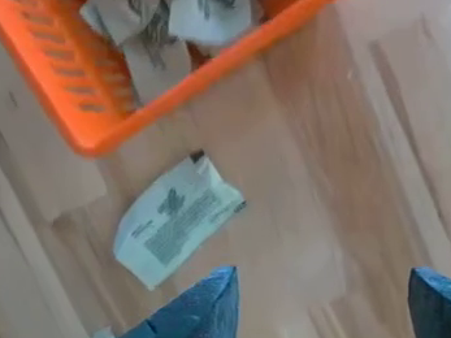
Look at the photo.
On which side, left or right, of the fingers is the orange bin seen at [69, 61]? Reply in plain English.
The side of the gripper that the orange bin seen at [69, 61] is on is the left.
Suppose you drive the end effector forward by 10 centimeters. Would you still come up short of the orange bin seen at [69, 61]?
no
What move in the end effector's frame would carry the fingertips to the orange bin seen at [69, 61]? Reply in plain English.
Using the gripper's own axes, the move from the fingertips to the orange bin seen at [69, 61] is 8.9 centimeters to the left, 5.3 centimeters up and 6.2 centimeters forward.
